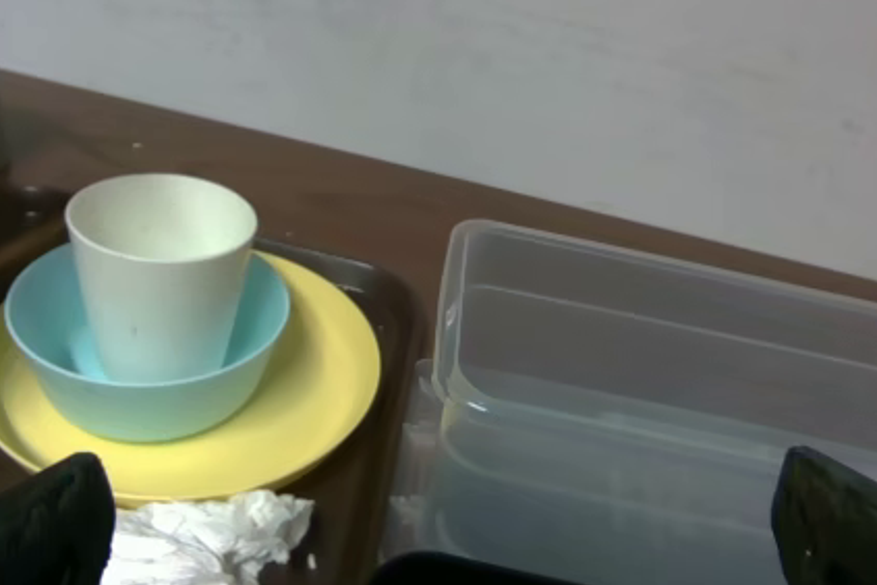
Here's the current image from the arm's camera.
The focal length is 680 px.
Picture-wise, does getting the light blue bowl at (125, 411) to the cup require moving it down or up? Up
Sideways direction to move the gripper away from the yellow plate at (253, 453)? Right
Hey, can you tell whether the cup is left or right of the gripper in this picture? Left
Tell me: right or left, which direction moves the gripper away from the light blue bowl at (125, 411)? Right
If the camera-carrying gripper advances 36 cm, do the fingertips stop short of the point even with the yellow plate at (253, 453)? No
